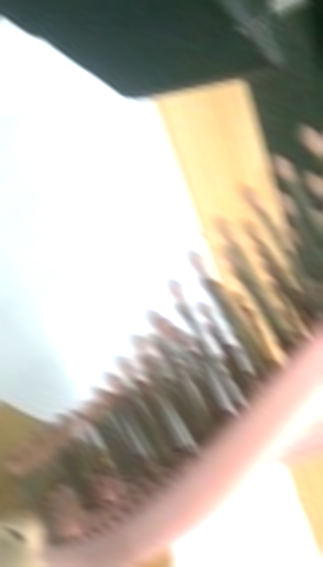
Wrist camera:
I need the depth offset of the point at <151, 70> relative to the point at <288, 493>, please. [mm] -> -334 mm.
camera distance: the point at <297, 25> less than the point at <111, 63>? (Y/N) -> N.
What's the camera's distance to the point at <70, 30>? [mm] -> 81 mm.
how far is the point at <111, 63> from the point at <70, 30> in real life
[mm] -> 8 mm.
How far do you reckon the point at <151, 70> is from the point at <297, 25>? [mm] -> 1679 mm.
